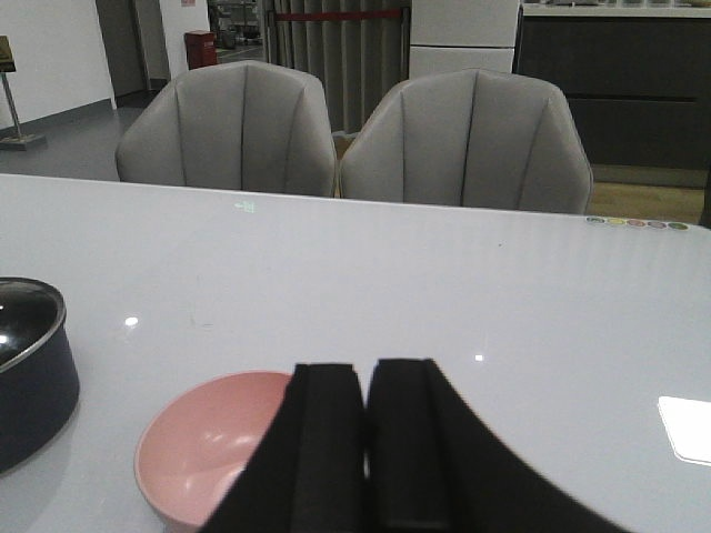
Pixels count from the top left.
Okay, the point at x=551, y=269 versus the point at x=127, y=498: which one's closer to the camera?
the point at x=127, y=498
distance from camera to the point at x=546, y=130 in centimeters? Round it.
104cm
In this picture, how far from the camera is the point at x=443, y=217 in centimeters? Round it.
84cm
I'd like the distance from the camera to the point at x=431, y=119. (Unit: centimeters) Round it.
113cm
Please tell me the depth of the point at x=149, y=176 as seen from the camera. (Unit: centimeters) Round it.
119cm
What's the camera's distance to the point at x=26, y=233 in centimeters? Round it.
81cm
